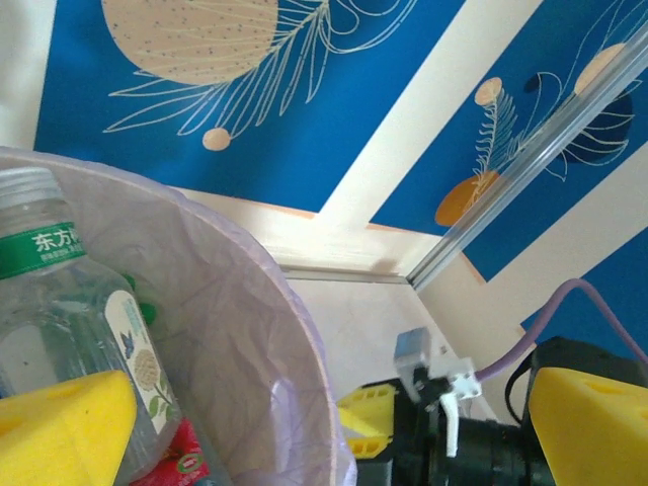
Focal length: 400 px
Moving the bottle @ (x=71, y=318) the greatest distance sideways to touch a side border, which border, right or left, would it touch? Right.
If you push the bottle @ (x=71, y=318) sideways from its left side, as seen from the camera, does it move away from the gripper or toward the gripper? Toward the gripper.
